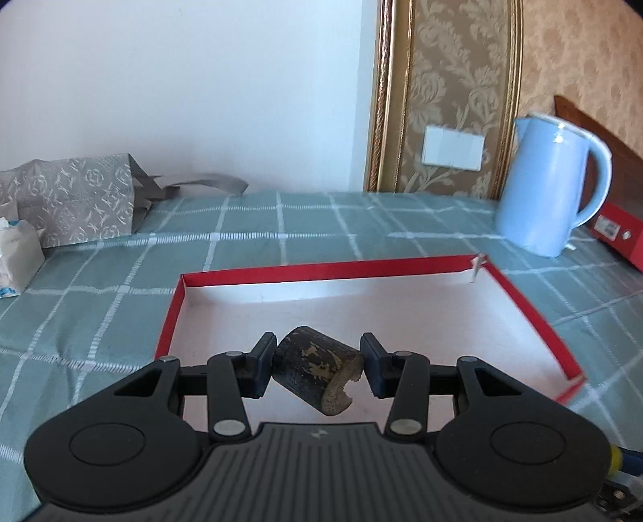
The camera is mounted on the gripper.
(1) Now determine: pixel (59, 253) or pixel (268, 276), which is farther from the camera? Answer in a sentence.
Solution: It's pixel (59, 253).
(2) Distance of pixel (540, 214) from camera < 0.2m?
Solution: No.
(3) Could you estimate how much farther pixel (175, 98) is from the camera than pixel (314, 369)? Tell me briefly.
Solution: Estimated 0.414m.
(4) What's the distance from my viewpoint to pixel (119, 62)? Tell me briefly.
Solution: Looks like 0.446m.
